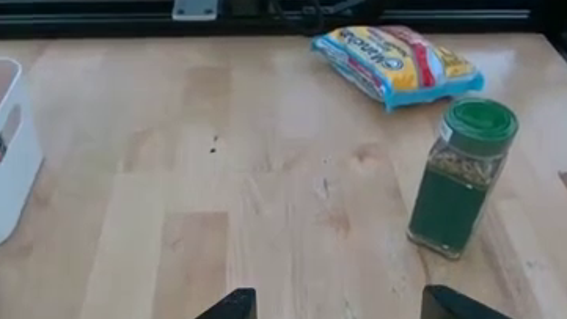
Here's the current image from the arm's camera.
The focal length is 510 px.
[request] Quick sanity check: the surface at 220,272 more than 20 centimeters out from the camera? True or false?
[reply] True
[request] In this picture, how far from the camera is the surface at 380,107? Answer in cm.
[reply] 50.3 centimeters
[request] Would you say the surface at 159,65 is behind the surface at 204,139, depth-wise, from the camera's view? True or false?
[reply] True
[request] How far is the surface at 101,87 from me, looking through this camera? Answer in cm.
[reply] 52.5 centimeters
[request] What's the distance to the surface at 368,151 from the camera position? Answer in cm.
[reply] 45.2 centimeters
